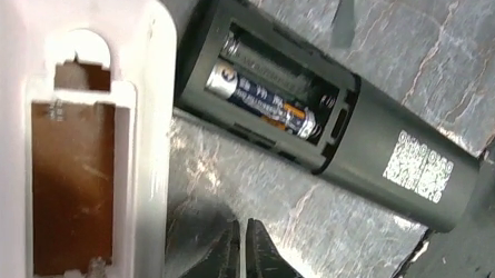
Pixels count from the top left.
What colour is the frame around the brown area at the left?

white

Distance from the end of the fingers to the black remote at [329, 119], please.

4.9cm

so is the spot at [62, 164] left of the tool tip or what

yes

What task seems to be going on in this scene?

changing batteries

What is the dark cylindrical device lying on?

a grey marbled surface

